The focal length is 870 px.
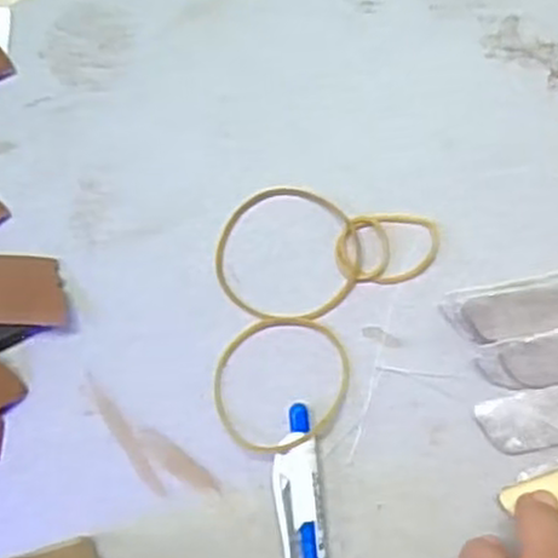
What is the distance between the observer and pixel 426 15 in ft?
0.948

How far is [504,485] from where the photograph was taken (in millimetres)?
273

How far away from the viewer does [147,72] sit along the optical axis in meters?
0.302

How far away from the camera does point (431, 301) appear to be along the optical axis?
0.282m

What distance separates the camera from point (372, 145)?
0.289 m

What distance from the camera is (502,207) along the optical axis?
11.03 inches

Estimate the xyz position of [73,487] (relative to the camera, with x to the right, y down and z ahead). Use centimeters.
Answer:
(-6.9, 7.1, 29.4)

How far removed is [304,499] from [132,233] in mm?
106

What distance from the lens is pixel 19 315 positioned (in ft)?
0.960

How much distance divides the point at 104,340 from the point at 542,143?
0.524ft

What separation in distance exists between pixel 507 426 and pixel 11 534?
17.1cm

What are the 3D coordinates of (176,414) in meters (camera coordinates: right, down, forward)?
(-0.034, 0.045, 0.289)

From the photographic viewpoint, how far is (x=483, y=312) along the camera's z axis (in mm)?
267

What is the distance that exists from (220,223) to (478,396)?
10.3 cm

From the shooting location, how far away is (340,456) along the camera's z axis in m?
0.281

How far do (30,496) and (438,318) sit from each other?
0.151 m

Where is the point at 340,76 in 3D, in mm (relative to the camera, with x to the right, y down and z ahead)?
(21, -68, 292)

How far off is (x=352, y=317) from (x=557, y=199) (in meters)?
0.077
